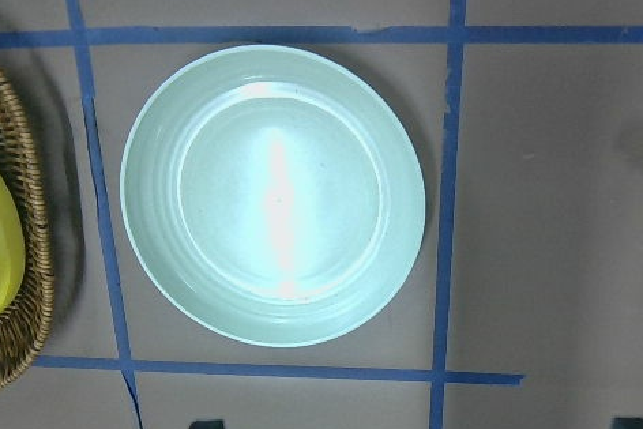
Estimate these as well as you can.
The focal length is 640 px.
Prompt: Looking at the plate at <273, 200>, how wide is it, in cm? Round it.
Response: 20 cm

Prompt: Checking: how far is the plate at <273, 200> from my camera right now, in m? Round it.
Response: 0.42 m

